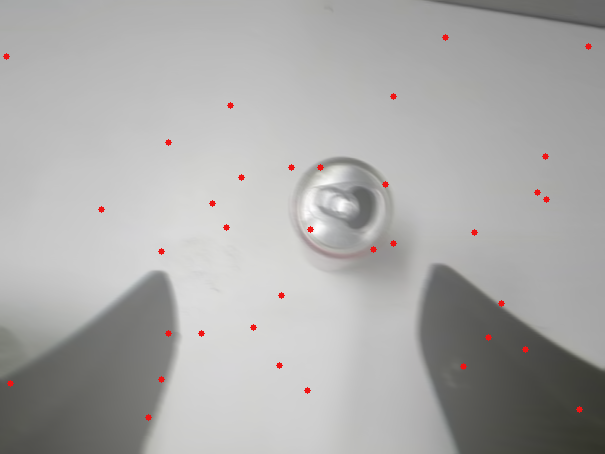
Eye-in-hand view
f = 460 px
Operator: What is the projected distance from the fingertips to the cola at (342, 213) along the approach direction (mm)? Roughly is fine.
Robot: Around 125 mm
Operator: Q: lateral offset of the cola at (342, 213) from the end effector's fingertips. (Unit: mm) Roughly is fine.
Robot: Right: 25 mm
